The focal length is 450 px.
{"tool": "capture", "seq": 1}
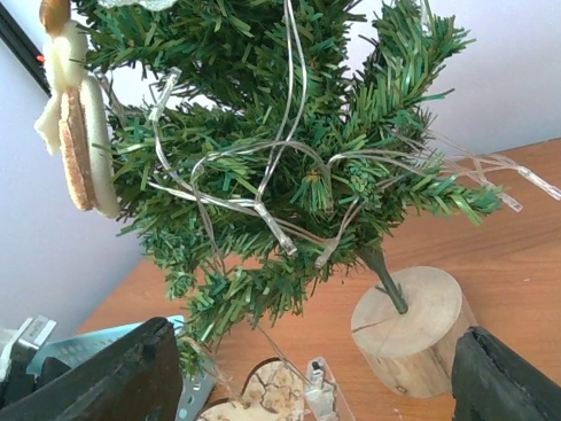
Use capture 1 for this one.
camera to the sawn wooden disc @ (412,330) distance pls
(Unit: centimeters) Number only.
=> 33.3
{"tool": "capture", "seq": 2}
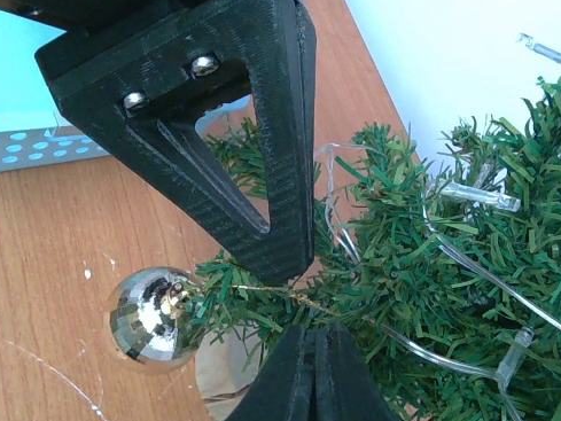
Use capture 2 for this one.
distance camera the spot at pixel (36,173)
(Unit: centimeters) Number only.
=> 31.8
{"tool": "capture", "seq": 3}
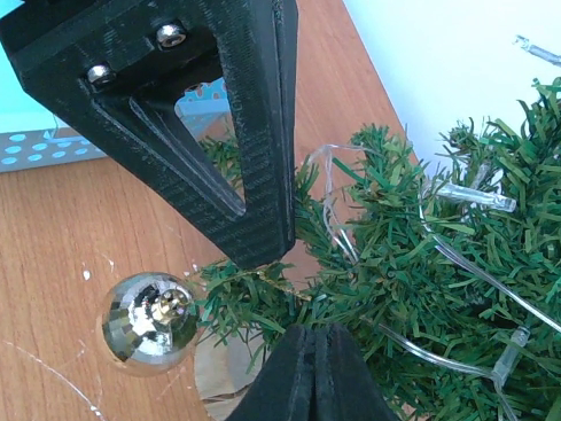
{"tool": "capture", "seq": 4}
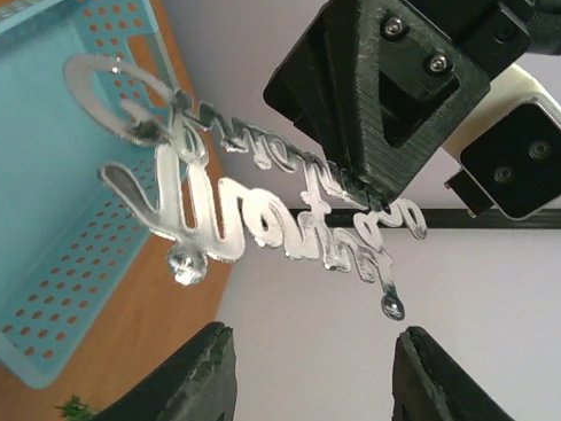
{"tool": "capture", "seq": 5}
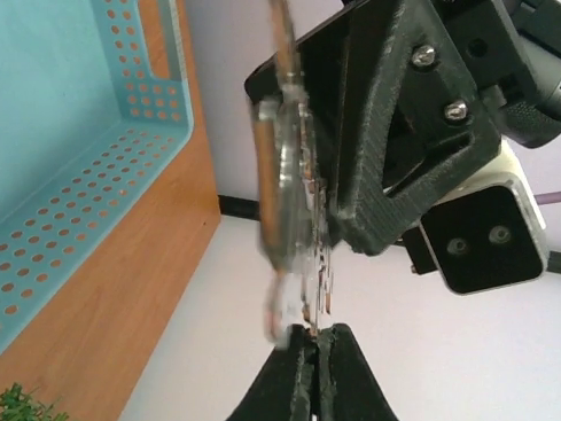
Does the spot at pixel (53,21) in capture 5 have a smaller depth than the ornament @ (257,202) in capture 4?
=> No
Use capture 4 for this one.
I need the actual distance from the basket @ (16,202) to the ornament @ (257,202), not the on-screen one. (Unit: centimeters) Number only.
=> 37.0
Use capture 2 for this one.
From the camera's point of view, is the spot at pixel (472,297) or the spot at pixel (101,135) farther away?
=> spot at pixel (472,297)
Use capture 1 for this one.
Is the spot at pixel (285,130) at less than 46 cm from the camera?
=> Yes
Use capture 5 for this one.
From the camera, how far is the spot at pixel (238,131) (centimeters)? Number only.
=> 80.3
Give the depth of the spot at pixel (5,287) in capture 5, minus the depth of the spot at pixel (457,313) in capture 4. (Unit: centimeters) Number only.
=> -39.7
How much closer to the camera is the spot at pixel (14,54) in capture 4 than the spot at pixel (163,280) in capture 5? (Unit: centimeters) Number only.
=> 31.6
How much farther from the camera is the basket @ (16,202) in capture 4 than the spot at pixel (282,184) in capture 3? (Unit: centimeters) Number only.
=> 27.3
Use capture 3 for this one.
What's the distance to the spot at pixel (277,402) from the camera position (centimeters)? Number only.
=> 6.3
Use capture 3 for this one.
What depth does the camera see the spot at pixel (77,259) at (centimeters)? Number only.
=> 31.2
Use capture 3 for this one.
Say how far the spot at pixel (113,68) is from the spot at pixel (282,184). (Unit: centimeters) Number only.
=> 5.0
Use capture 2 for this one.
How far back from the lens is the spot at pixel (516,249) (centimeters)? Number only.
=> 13.7
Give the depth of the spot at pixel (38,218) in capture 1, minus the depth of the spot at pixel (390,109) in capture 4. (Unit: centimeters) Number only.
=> 66.2
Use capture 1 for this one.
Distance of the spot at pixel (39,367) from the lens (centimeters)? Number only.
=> 56.9
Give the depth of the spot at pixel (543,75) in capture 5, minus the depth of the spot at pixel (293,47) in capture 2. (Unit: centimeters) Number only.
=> 8.8
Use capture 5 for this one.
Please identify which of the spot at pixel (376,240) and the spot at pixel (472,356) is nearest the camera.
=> spot at pixel (376,240)
